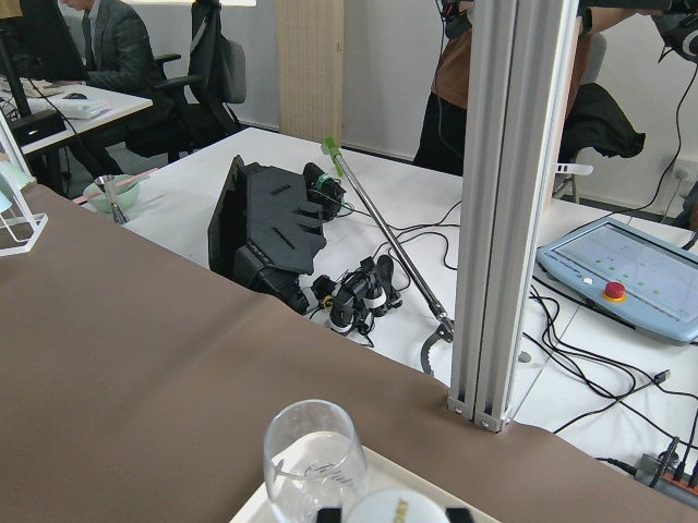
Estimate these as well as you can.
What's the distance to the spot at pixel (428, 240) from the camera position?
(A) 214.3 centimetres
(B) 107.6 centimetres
(B)
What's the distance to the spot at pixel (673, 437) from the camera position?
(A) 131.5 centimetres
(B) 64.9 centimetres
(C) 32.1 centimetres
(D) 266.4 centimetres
(B)
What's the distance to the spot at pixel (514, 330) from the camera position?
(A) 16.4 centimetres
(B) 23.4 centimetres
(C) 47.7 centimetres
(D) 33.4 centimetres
(C)
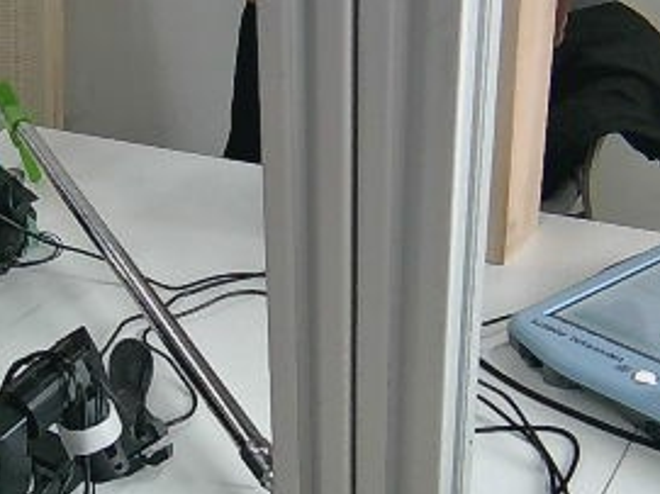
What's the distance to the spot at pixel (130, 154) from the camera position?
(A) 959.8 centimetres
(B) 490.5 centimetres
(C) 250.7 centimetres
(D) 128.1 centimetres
(D)
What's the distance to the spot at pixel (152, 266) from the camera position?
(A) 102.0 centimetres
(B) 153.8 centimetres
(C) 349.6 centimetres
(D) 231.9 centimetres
(A)
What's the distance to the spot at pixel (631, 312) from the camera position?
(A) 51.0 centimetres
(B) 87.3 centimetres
(B)
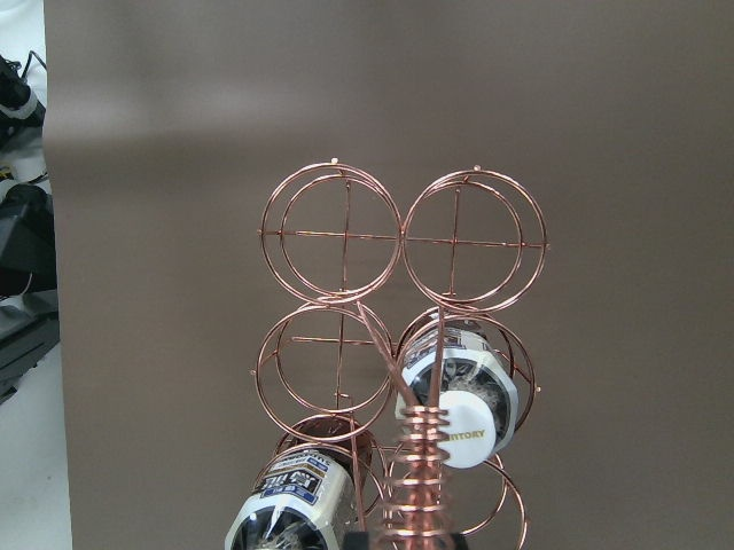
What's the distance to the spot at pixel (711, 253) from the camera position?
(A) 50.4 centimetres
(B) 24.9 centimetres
(A)
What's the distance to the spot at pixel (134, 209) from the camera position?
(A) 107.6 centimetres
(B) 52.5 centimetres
(B)
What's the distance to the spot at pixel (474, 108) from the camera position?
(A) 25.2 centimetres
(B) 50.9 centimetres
(B)
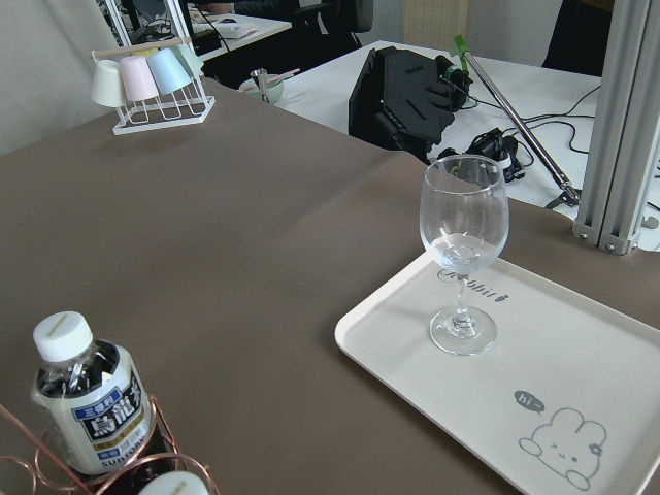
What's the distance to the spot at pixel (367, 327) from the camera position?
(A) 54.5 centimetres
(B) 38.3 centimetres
(A)
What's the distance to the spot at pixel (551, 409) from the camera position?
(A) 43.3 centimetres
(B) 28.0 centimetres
(A)
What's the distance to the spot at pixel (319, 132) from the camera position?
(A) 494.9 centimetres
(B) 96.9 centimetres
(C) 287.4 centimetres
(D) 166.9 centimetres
(B)
